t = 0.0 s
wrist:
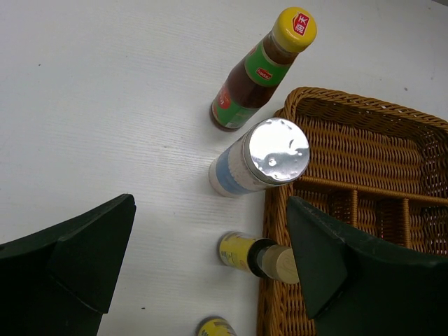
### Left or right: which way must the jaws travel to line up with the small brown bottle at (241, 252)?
Easy: right.

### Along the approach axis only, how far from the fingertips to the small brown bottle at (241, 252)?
I'd say 2.8 cm.

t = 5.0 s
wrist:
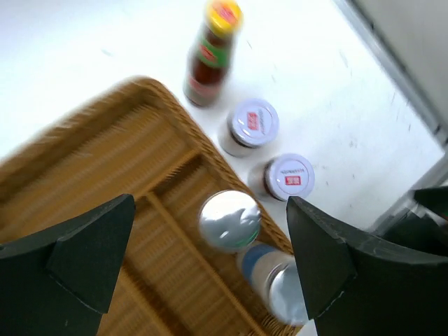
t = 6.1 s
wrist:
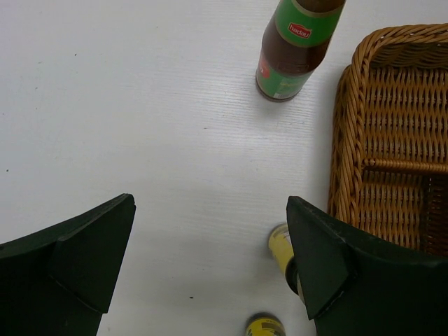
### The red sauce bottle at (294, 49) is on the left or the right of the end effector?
Right for the red sauce bottle at (294, 49).

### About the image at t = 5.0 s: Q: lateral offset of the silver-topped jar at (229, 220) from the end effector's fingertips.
1.5 cm to the right to line up with the silver-topped jar at (229, 220).

